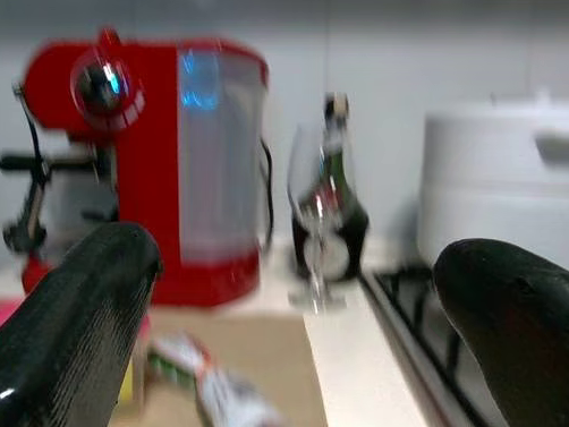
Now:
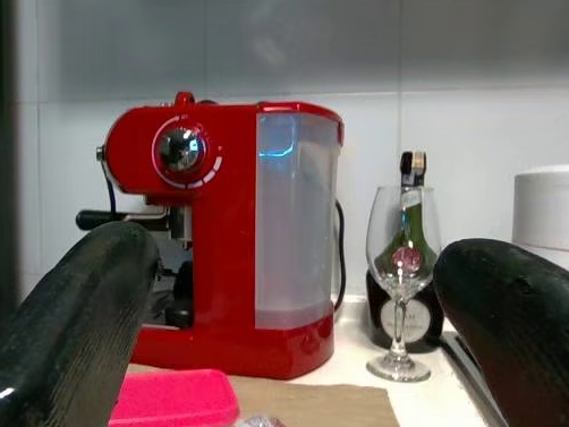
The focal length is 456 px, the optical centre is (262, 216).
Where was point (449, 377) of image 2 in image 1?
[363, 309]
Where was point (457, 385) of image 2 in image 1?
[369, 316]
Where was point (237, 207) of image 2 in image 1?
[161, 147]
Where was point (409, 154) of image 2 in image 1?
[332, 96]
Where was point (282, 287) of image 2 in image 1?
[207, 225]
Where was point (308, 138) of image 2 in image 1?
[232, 80]
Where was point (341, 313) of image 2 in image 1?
[270, 253]
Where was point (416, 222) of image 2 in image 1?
[336, 164]
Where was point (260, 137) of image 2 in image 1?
[182, 77]
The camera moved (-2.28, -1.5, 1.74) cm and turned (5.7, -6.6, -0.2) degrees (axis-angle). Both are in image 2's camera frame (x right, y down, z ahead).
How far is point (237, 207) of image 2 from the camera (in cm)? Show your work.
Match in image 1: (161, 147)
Lens distortion: small
Corrected for the turn = (161, 147) rotated by (-5.7, 6.6, 0.2) degrees = (216, 193)
Shift in x = 216 - 237 = -21 px
Pixels from centre = 216 - 262 = -46 px
Depth = (focal length × move right - pixels from centre × move ahead) / shift = (456 × (-2.28) - (-46) × 1.74) / (-21) = (-1039.68 - (-80.04)) / (-21) = -959.64 / (-21) = 45.7 cm
